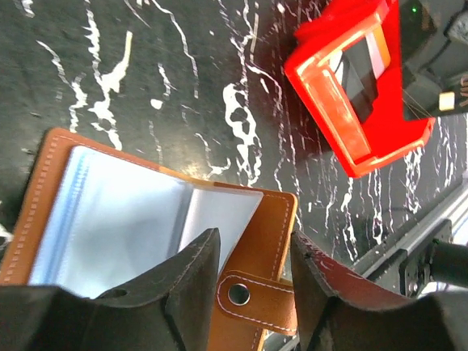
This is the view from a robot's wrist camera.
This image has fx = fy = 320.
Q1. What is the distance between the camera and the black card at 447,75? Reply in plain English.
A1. It's roughly 199 mm from the lens.

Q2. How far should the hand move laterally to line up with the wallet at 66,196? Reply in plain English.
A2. My estimate is 93 mm to the left.

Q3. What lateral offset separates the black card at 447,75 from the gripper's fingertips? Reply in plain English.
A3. 123 mm to the right, roughly.

